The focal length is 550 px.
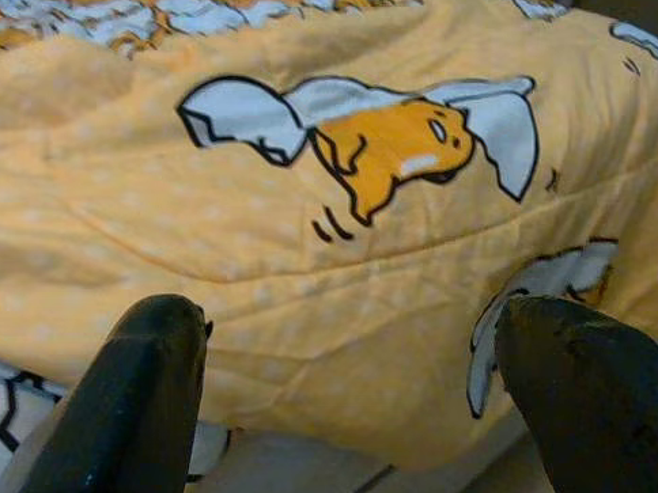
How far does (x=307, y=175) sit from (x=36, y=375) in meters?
0.22

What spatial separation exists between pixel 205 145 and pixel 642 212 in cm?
50.2

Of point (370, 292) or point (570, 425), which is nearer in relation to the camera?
point (570, 425)

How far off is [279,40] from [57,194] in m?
0.24

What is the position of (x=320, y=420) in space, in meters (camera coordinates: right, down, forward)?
(-0.006, 0.112, 0.352)

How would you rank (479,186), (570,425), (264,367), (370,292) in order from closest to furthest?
(570,425), (264,367), (370,292), (479,186)

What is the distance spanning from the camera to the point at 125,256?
1.059 ft

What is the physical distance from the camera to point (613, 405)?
7.0 cm

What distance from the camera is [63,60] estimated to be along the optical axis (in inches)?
16.37

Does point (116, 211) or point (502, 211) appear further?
point (502, 211)

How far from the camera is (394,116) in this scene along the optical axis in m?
0.48

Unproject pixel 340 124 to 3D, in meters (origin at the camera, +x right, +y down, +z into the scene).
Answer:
(0.009, -0.099, 0.453)

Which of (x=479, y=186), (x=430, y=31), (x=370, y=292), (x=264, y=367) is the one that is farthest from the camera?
(x=430, y=31)

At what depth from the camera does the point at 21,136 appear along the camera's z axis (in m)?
0.39

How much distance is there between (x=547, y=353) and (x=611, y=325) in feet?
0.04

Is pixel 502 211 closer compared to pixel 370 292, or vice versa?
pixel 370 292

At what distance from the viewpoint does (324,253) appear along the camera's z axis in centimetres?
36.8

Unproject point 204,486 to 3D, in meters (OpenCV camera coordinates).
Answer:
(-0.085, 0.165, 0.373)

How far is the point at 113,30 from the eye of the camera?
714mm

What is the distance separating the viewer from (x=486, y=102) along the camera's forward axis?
0.51 m

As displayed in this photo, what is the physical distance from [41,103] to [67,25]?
0.40 m

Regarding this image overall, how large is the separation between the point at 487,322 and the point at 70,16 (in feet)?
2.28

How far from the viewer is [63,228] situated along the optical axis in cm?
32.1
